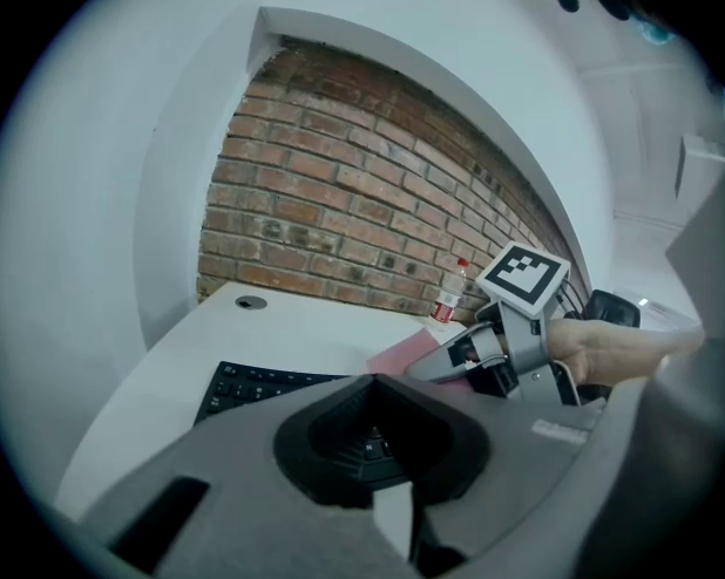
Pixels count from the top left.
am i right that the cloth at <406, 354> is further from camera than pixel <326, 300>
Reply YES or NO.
NO
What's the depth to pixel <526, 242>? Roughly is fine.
about 66cm
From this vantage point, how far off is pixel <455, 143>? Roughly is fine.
about 44cm
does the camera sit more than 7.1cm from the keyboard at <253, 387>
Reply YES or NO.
YES
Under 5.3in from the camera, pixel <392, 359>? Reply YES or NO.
NO
